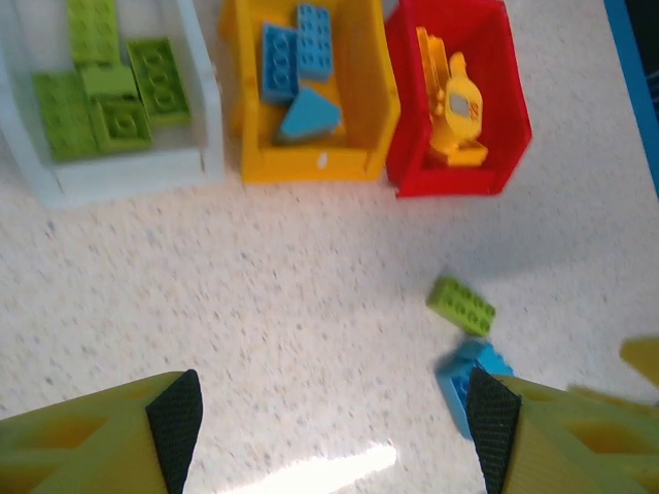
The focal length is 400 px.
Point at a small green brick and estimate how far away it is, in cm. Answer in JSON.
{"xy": [122, 128], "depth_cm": 28.5}
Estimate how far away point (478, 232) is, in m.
0.422
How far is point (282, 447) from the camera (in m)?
0.313
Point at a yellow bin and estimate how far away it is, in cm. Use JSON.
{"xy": [360, 86], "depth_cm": 34.4}
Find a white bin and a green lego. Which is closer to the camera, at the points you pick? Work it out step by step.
White bin: pixel (186, 156), depth ≈ 27.7 cm
Green lego: pixel (451, 298), depth ≈ 36.9 cm
Comparison: 27.7 < 36.9
Closer: white bin
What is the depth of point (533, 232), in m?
0.453
